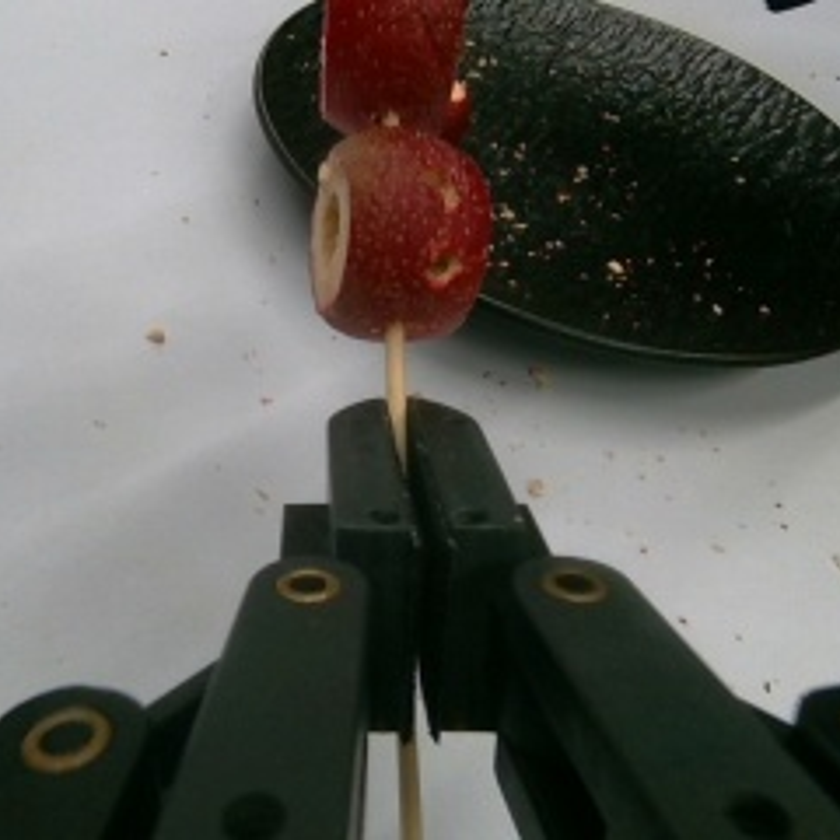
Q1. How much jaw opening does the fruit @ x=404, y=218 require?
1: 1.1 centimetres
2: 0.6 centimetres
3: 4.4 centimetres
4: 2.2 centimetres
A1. 4

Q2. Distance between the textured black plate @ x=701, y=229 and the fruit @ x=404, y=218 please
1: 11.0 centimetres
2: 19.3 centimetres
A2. 2

